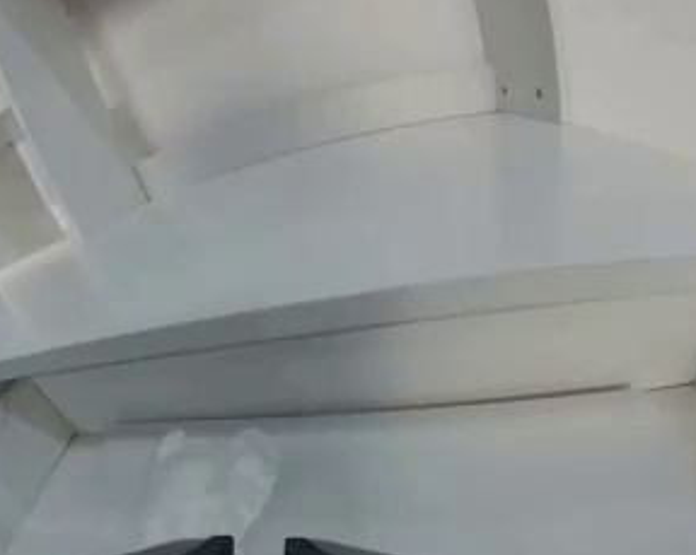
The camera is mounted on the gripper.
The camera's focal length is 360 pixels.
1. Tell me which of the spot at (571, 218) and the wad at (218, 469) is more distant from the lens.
My answer is the wad at (218, 469).
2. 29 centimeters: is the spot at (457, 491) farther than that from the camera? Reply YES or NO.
NO.
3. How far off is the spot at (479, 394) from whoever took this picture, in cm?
About 22.3 centimeters.
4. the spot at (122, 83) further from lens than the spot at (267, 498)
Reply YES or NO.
YES.
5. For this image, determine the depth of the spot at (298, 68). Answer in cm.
Roughly 64.8 centimeters.
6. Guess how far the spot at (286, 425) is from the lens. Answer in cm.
That's 23.4 centimeters.
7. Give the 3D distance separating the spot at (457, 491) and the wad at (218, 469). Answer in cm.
Just about 15.1 centimeters.
